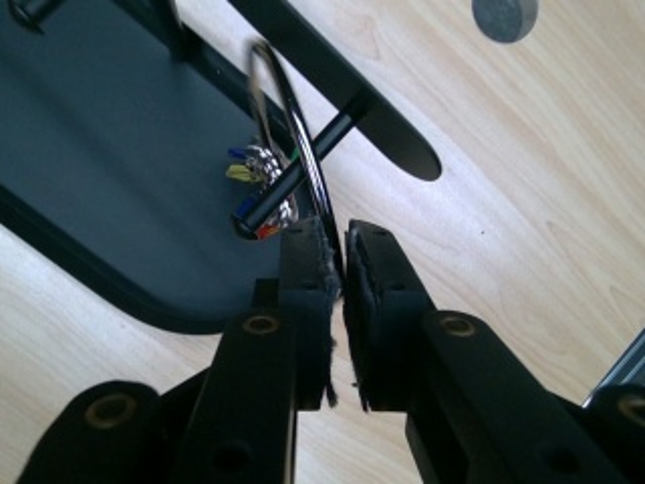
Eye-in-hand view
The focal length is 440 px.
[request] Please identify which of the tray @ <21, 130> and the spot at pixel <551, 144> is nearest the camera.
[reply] tray @ <21, 130>
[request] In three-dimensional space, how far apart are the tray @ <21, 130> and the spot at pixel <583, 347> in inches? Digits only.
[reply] 16.8
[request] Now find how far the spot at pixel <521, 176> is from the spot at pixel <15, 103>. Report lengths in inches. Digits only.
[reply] 13.5
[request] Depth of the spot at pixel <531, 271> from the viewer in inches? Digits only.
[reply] 13.2
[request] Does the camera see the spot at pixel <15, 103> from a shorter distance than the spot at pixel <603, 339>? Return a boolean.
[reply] True
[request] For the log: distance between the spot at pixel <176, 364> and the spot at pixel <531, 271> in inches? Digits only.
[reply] 10.5
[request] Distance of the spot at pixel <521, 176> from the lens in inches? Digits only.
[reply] 12.9
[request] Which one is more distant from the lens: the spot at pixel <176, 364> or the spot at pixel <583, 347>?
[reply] spot at pixel <583, 347>
